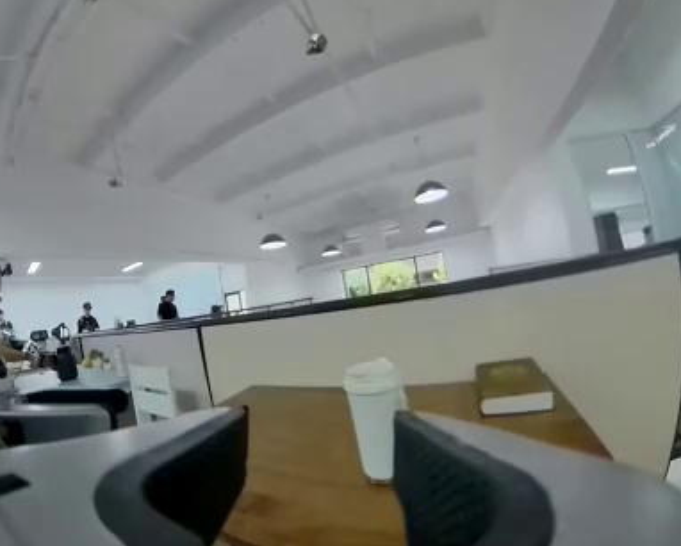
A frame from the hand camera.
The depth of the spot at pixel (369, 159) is 479.4 cm.
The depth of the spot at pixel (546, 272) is 65.9 cm.
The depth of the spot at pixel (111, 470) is 3.8 cm.
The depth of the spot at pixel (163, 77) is 218.4 cm.
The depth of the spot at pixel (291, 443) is 53.0 cm.
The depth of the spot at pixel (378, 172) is 518.7 cm.
